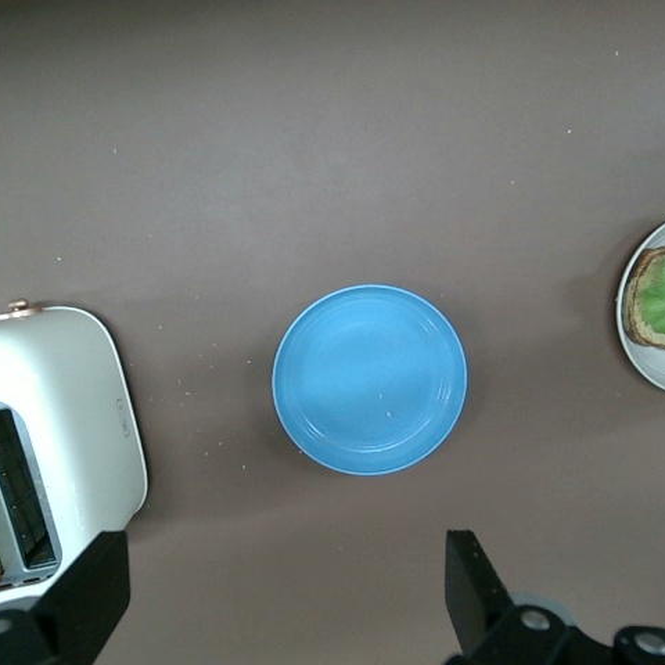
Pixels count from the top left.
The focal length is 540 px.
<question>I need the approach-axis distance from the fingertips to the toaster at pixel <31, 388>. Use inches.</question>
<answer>In the pointing direction, the distance still to close between the jaws and the toaster at pixel <31, 388> is 9.1 in.</answer>
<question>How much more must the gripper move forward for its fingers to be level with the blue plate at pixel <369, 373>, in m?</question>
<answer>Along where the gripper points, the separation between its tips and the blue plate at pixel <369, 373> is 0.396 m.</answer>
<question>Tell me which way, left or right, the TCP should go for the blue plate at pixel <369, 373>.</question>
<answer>Relative to the gripper, the blue plate at pixel <369, 373> is on the right.</answer>
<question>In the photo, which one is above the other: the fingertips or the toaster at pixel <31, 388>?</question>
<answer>The toaster at pixel <31, 388> appears above the fingertips in the photo.</answer>
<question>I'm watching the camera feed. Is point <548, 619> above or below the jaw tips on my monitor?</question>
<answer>Point <548, 619> appears below the jaw tips in the 2D image.</answer>
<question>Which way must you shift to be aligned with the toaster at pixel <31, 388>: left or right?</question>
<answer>In this image, the toaster at pixel <31, 388> sits on the gripper's left.</answer>
